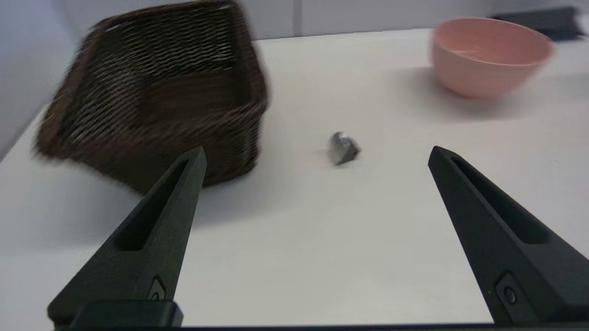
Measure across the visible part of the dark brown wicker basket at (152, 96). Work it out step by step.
True size ≈ 20.4 cm
Edges: (43, 114), (268, 85)
Size in pixels = sqrt((268 - 43)^2 + (114 - 85)^2) = 227 px
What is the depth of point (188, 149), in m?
0.255
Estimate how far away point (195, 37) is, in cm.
45.7
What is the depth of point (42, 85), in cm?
45.9
